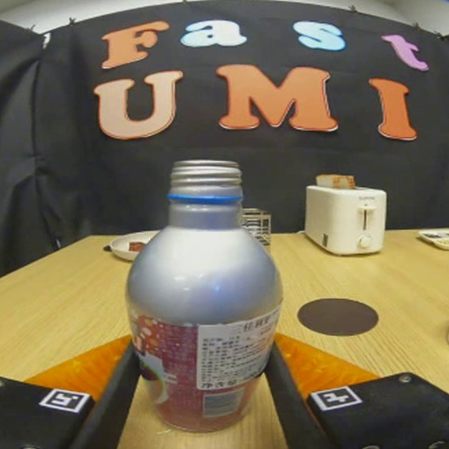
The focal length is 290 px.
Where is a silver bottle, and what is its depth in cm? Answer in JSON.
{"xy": [204, 295], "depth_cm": 9.7}
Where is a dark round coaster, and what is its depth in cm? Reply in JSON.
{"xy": [337, 318], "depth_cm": 30.3}
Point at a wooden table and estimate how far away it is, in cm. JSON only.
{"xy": [36, 322], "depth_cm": 31.4}
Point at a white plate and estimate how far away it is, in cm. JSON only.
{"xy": [131, 244], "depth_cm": 65.4}
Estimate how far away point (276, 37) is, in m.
0.71
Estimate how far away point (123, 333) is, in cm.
29.9
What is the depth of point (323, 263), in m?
0.52
